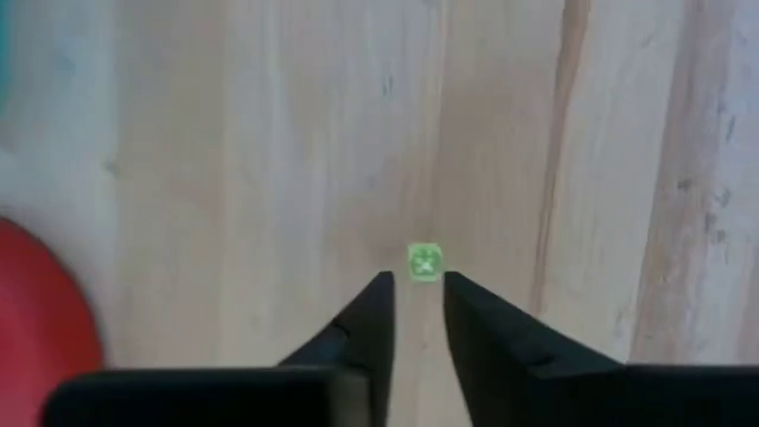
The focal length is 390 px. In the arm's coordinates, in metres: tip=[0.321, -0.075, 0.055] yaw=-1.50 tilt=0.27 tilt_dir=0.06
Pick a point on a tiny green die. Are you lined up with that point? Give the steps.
Tiny green die: pixel (423, 261)
Going straight down, the gripper lands at: (406, 251)
Offset right in the image ≈ 0.008 m
Offset up in the image ≈ -0.005 m
Image right, in the arm's axes = (cos(yaw), sin(yaw)) = (cos(-1.50), sin(-1.50)) = (0.071, -0.997)
Image up, in the arm's axes = (-sin(yaw), cos(yaw)) = (0.997, 0.071)
Move = offset right * image right + offset up * image up = 0.008 * (0.071, -0.997) + (-0.005) * (0.997, 0.071) = (-0.004, -0.008) m
Target = tip + move = (0.321, -0.075) + (-0.004, -0.008) = (0.317, -0.083) m
Distance to move = sqrt((-0.004)^2 + (-0.008)^2) = 0.009 m
Lined up (within 0.02 m)? 0.009 < 0.02, so yes
